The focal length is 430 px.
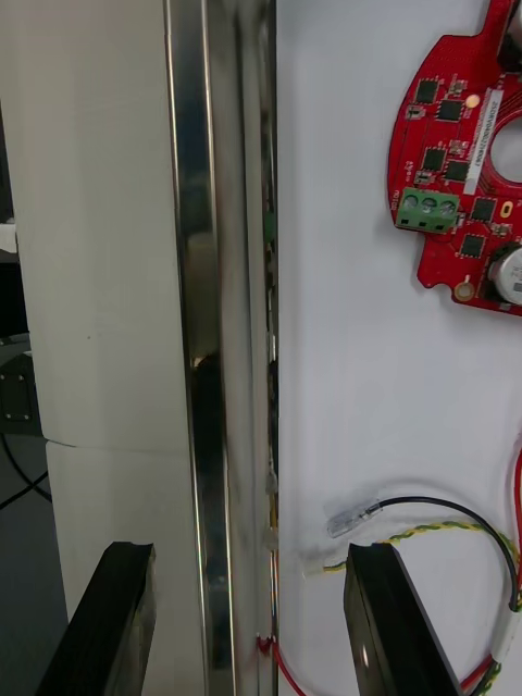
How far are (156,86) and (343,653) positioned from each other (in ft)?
0.73

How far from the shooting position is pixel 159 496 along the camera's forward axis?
0.17 metres

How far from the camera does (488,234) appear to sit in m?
0.12

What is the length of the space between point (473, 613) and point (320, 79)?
19.4 cm

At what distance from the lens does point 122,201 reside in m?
0.15

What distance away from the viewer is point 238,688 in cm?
15.2

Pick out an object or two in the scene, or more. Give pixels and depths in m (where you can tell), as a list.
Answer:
- board [462,185]: 0.125 m
- black cable [435,501]

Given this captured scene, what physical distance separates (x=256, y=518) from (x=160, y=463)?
4.5 cm

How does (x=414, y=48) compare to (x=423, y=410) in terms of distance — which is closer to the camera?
(x=414, y=48)

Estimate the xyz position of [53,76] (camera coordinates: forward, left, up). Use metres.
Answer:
(0.144, 0.067, 0.092)

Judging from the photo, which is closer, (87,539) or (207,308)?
(207,308)

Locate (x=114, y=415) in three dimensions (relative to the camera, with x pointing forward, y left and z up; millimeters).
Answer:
(169, 54, -27)

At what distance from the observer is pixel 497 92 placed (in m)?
0.12

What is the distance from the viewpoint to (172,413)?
0.16 m

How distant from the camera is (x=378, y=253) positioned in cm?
13.7

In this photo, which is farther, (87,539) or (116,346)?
(87,539)

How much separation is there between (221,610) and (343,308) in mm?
109

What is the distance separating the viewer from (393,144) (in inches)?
5.05
